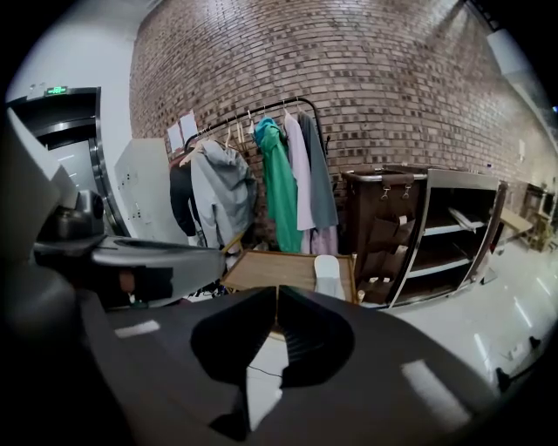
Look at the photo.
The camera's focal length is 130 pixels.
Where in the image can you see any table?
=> (266, 271)
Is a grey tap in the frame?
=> Nope.
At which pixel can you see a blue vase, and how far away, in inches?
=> Not visible.
